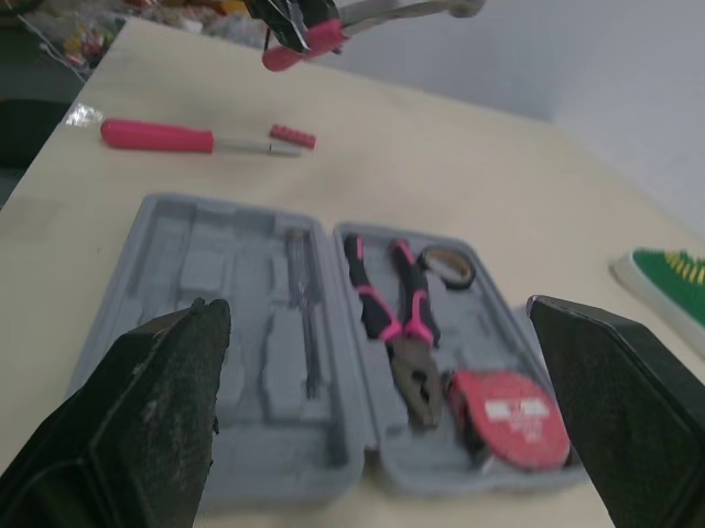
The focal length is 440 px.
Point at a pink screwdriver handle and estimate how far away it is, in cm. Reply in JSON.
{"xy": [121, 132], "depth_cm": 34.3}
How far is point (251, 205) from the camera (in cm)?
30.9
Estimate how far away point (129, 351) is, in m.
0.067
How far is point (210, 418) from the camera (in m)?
0.085
